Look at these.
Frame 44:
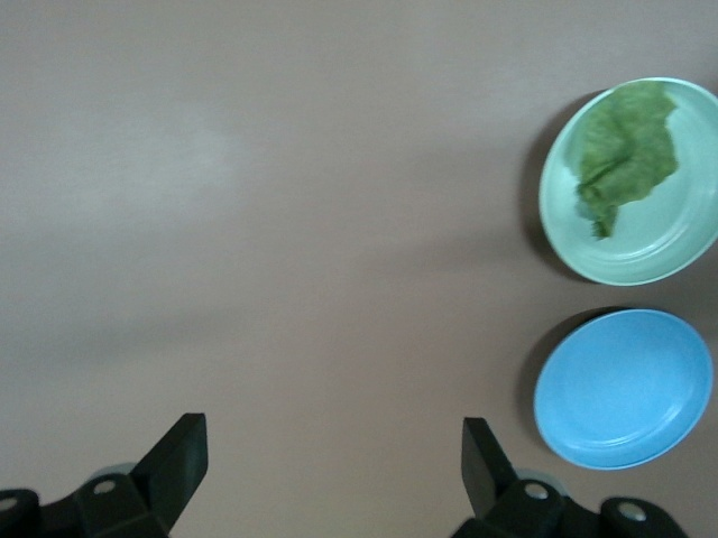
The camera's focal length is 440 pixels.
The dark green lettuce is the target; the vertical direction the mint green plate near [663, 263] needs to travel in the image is up.
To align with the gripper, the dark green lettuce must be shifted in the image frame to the left.
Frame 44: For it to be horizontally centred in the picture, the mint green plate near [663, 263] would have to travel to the left.
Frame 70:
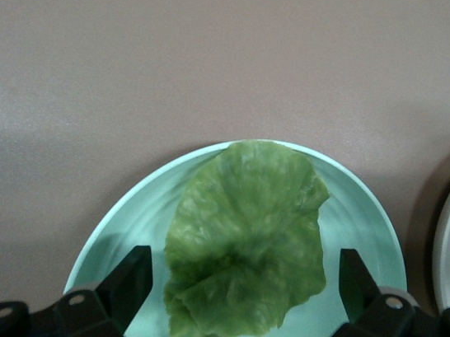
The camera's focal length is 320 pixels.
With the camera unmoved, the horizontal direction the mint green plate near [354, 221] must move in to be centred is left.
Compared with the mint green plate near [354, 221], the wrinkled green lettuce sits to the left in the photo.
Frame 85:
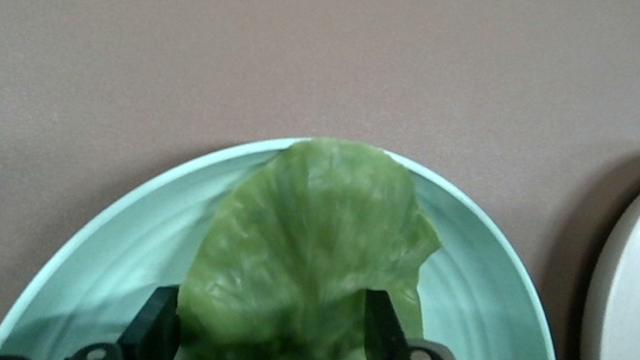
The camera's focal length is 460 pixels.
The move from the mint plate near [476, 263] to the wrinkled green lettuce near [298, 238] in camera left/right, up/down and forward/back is 7 centimetres left, 2 centimetres up and 3 centimetres back.
